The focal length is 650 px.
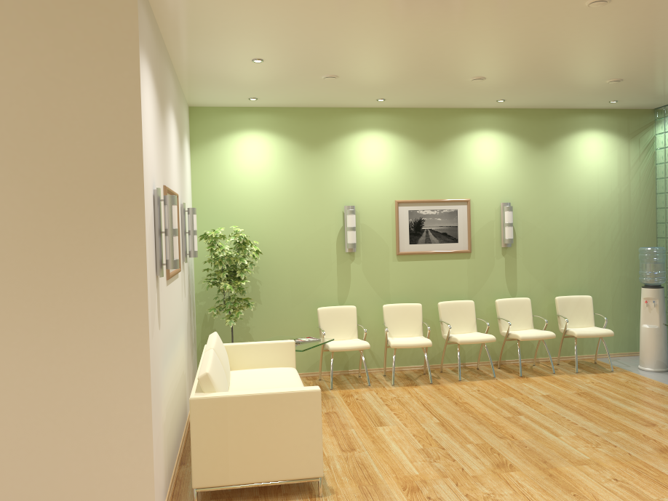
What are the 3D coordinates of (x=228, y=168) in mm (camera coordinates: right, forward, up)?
(-1276, 7858, 999)

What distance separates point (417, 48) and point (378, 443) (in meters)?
3.38

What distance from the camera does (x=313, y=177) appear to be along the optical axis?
8.02 metres

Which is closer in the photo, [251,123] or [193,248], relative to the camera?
[193,248]

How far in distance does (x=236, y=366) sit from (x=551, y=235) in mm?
4650

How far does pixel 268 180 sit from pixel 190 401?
4.13 m

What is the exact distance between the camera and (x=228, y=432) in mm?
4288

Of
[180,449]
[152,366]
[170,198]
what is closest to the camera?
[152,366]

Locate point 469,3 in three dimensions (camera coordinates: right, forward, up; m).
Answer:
(0.93, 4.41, 1.70)

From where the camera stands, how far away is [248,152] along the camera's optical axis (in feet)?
25.9

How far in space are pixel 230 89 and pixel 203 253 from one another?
2056mm

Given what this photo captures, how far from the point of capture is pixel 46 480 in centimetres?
372

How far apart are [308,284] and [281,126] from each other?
198cm

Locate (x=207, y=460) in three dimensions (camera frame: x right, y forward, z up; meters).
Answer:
(-0.84, 4.27, -1.38)

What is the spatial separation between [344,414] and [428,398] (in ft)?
3.33

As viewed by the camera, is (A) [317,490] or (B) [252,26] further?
(B) [252,26]

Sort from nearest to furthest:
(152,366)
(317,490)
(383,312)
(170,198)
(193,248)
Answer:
(152,366) < (170,198) < (317,490) < (193,248) < (383,312)

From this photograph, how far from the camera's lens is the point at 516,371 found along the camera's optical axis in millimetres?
7979

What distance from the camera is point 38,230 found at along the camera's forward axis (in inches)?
145

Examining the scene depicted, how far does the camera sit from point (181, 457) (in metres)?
5.28

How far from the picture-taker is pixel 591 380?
292 inches

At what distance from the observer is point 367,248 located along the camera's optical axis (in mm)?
8137

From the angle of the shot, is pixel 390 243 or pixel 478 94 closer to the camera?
pixel 478 94
